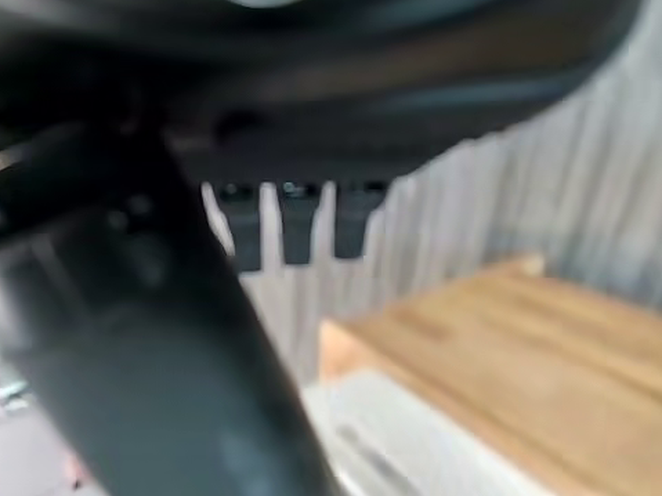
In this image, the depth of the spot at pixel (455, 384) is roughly 17.2in.
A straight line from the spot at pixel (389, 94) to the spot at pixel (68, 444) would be 2.9in long.
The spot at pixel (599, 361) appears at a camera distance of 18.9in.
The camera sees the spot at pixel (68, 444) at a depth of 2.5in.
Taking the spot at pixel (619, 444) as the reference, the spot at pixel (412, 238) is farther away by 25.2in.
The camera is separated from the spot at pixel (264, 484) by 3.1in.
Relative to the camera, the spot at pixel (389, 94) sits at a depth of 2.3in.
